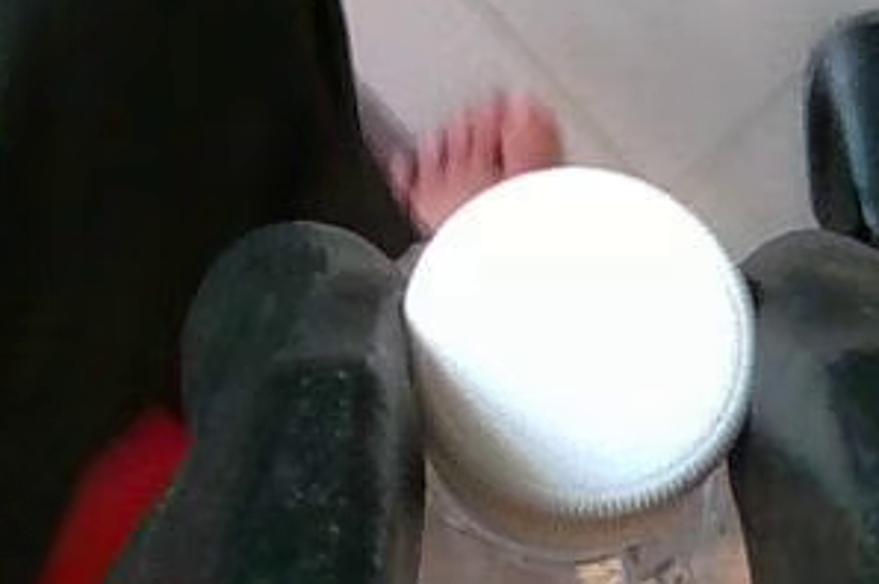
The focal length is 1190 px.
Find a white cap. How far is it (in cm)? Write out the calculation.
Position in the image: (576, 308)
Endpoints: (556, 169), (614, 545)
Size in pixels = √((614 - 556)² + (545 - 169)²) = 380 px
True size ≈ 2.9 cm
Distance from the camera = focal length · true size / size in pixels = 1190 · 2.9 / 380 = 9.1 cm
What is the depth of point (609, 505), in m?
0.084
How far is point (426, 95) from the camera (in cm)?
67.0
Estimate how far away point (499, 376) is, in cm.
8.7
